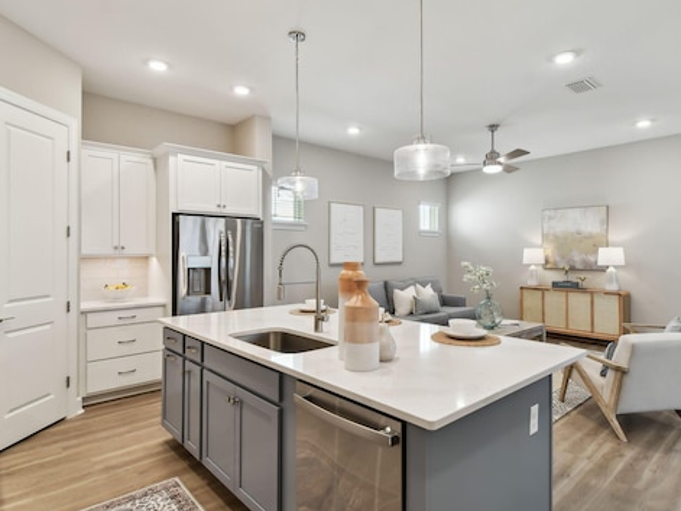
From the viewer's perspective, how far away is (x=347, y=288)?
1686 millimetres

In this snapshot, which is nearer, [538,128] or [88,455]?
[88,455]

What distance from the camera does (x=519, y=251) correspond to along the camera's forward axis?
676 centimetres

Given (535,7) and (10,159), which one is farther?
(10,159)

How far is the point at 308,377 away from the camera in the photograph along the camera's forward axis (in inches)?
62.9

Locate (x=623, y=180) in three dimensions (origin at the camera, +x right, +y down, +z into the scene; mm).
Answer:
(4086, -1083, 5554)

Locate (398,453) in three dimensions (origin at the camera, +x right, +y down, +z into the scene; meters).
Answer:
(0.19, 0.63, 1.29)

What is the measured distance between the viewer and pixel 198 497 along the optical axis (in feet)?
7.85

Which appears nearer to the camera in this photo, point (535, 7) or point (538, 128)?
point (535, 7)

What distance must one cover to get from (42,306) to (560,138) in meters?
5.97

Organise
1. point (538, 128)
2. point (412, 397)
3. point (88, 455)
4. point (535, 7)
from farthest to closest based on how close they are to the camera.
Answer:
point (538, 128), point (88, 455), point (535, 7), point (412, 397)

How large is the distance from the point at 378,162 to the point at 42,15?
4696 mm

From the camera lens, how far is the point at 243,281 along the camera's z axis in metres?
4.40

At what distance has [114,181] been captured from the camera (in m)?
4.10

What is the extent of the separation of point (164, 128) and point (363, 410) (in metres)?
4.27

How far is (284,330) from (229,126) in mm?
3401

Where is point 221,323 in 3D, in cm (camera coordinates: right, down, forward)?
(-77, 45, 279)

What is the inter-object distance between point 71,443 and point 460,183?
6772mm

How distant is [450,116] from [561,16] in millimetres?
2056

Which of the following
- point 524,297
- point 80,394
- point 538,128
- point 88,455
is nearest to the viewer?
point 88,455

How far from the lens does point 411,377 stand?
155 centimetres

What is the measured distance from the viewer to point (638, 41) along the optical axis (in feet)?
9.21

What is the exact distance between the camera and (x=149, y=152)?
4.29m
